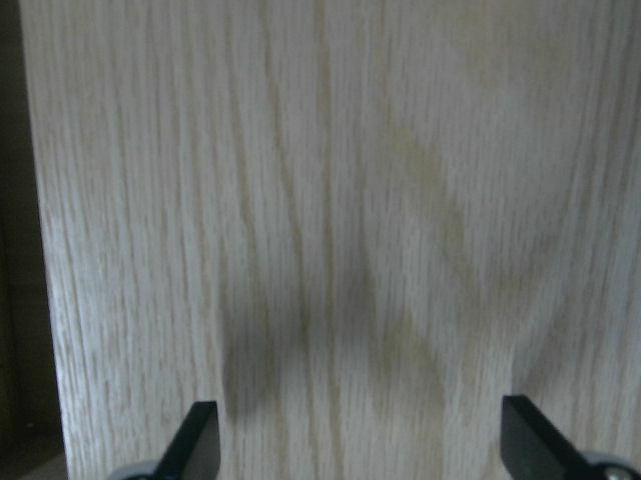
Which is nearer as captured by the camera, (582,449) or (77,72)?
(77,72)

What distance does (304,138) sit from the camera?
0.151 m

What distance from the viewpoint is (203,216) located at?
0.509 ft

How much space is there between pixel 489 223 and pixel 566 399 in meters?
0.070

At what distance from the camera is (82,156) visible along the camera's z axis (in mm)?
152

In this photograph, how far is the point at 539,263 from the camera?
0.517 ft

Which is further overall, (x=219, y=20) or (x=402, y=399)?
(x=402, y=399)

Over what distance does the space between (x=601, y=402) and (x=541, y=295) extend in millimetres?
46

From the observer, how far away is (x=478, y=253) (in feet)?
0.516

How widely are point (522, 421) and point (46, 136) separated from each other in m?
0.171

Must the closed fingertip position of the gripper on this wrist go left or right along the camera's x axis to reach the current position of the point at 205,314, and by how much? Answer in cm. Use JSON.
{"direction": "left", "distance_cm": 5.2}

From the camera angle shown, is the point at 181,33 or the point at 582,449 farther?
the point at 582,449

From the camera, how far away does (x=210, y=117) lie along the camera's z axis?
15.0 centimetres

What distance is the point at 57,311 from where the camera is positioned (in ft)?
0.527

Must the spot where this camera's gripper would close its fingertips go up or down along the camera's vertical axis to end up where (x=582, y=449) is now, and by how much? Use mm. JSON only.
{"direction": "down", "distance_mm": 23}

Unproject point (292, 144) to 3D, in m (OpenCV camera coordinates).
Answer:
(-0.009, -0.032, 0.151)

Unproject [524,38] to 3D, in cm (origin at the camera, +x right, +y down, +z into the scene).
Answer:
(6.4, -6.4, 14.6)

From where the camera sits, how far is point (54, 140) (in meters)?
0.151

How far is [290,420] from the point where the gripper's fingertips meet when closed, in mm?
25

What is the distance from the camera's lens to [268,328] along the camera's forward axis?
0.161m

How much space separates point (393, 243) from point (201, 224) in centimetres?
6.5

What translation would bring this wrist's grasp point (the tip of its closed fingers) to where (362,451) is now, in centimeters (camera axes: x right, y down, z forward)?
(0.2, 1.9, 0.8)

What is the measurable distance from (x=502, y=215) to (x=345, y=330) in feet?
0.216

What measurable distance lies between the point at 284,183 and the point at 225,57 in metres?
0.044

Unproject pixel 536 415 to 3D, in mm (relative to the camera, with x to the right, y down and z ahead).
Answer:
(61, 49, 131)
